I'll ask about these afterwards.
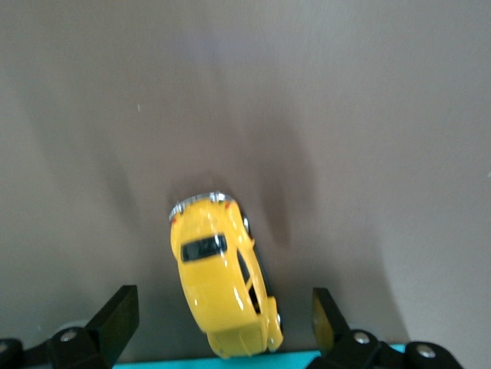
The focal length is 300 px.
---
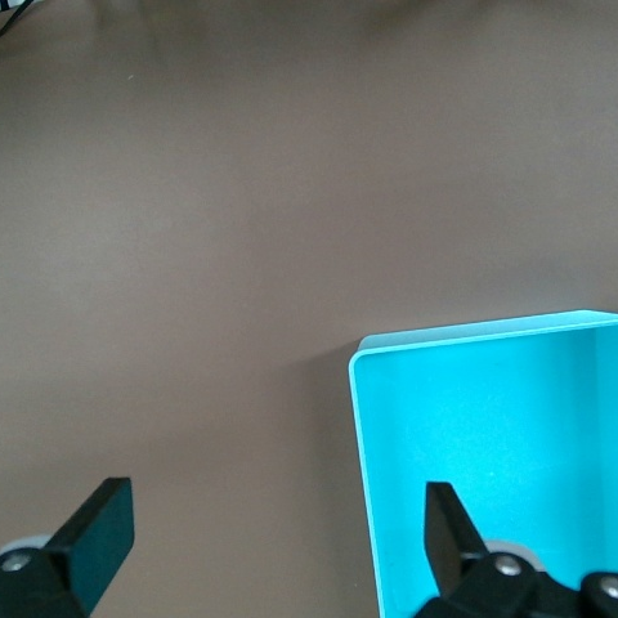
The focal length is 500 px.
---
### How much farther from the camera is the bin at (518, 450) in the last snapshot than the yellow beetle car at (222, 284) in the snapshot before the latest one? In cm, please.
32.4 centimetres.

